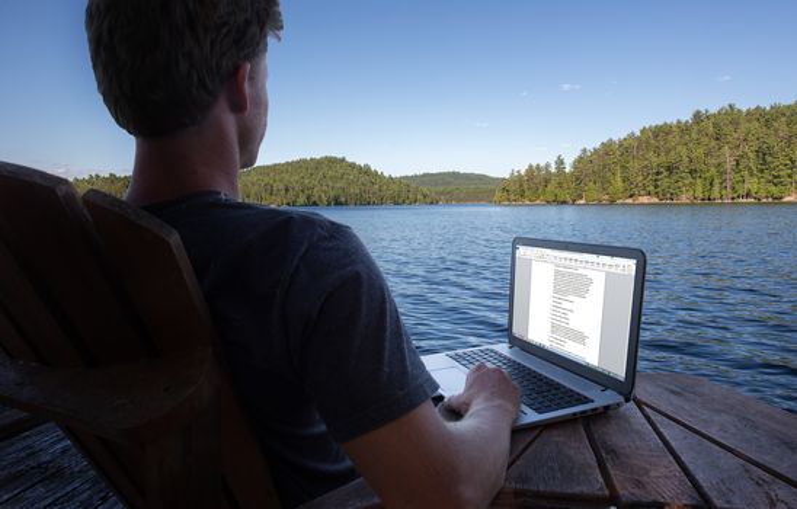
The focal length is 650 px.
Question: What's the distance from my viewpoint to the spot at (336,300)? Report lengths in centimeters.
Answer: 65.2 cm

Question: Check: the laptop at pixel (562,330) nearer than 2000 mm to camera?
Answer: yes

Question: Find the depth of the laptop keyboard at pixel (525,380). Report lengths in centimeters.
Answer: 115.6 cm

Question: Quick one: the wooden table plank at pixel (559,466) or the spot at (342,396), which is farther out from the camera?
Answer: the wooden table plank at pixel (559,466)

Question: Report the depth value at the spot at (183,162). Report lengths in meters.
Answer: 0.790 m

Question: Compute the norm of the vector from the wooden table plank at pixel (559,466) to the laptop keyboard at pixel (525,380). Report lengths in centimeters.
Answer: 30.2 cm

